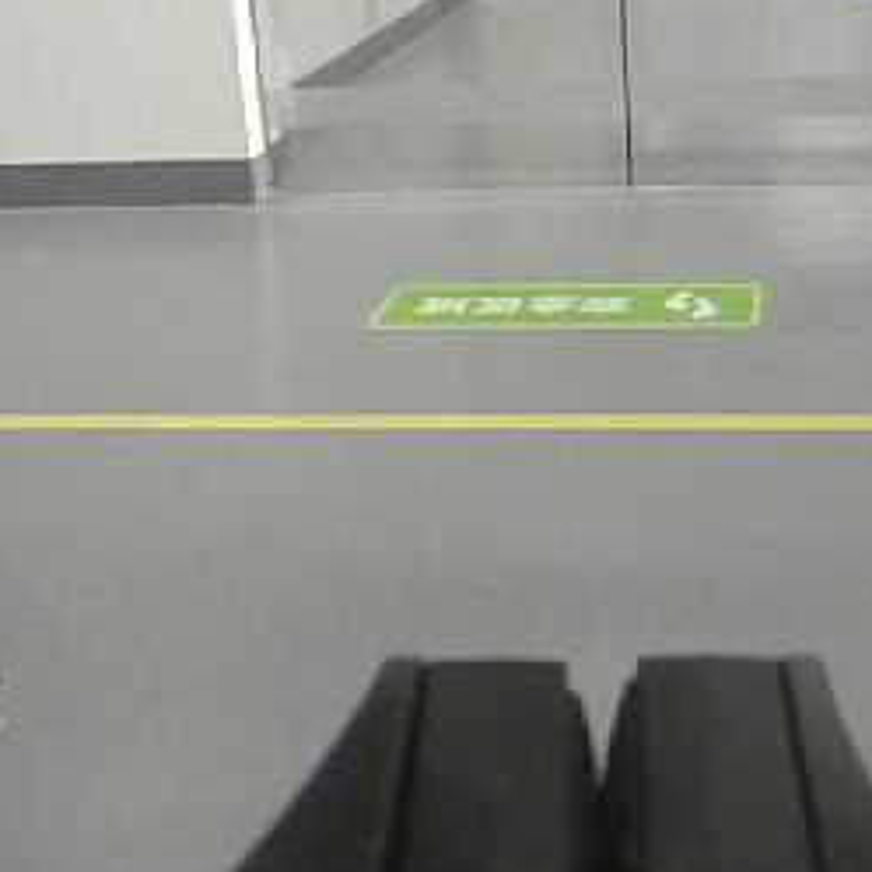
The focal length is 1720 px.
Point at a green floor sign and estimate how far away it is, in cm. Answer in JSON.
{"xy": [418, 302], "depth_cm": 333.5}
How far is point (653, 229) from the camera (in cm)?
373.3
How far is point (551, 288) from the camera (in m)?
3.359
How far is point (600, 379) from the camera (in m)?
2.870
